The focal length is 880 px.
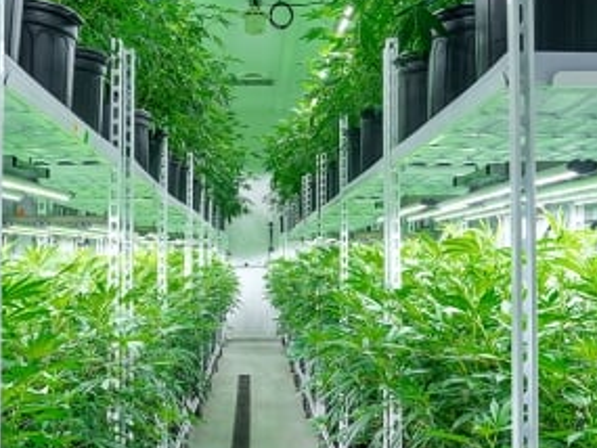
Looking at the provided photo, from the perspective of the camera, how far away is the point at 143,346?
2650mm

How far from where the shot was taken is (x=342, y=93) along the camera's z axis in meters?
4.69

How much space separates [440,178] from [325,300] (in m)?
1.12

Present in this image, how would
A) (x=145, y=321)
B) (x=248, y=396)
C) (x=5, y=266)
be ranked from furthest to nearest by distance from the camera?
(x=248, y=396) → (x=145, y=321) → (x=5, y=266)

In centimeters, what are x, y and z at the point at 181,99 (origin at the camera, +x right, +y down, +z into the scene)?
(-71, -75, 526)

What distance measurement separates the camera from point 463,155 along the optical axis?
7.99 ft

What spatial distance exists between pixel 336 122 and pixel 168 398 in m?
3.34

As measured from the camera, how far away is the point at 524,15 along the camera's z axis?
4.20 feet

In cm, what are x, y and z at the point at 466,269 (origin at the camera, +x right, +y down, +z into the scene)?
(39, 11, 210)

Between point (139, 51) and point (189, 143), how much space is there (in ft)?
6.97

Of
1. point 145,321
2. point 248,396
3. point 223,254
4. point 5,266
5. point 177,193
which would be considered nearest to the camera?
point 5,266

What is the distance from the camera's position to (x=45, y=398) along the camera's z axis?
1.62 meters

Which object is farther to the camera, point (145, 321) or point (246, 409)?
point (246, 409)

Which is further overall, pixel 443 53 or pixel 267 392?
pixel 267 392

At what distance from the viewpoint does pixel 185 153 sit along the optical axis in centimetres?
633

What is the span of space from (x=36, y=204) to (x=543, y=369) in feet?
13.5

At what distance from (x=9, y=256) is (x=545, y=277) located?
1595 millimetres

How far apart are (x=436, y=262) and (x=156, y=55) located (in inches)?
92.3

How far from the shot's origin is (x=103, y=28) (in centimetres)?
312

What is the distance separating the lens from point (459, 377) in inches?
66.3

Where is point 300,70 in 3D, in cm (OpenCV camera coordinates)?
(1, -193, 1105)

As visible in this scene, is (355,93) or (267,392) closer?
(355,93)

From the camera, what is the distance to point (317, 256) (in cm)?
534
